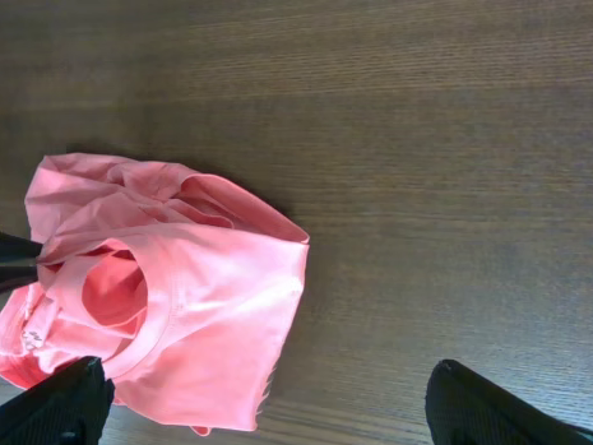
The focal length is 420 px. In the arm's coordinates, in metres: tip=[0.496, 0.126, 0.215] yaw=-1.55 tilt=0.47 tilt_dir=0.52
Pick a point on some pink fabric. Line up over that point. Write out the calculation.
Pink fabric: pixel (163, 295)
Where the gripper would land: (339, 270)
Gap right in the image ≈ -0.098 m
Gap up in the image ≈ -0.008 m
Image right, in the arm's axes = (cos(yaw), sin(yaw)) = (cos(-1.55), sin(-1.55)) = (0.021, -1.000)
Image up, in the arm's axes = (-sin(yaw), cos(yaw)) = (1.000, 0.021)
Move = gap right * image right + gap up * image up = -0.098 * (0.021, -1.000) + (-0.008) * (1.000, 0.021) = (-0.010, 0.098) m
New position = tip + move = (0.496, 0.126) + (-0.010, 0.098) = (0.486, 0.224) m
Distance to move = sqrt((-0.010)^2 + 0.098^2) = 0.099 m
Lined up already (within 0.02 m)? 0.099 >= 0.02, so no
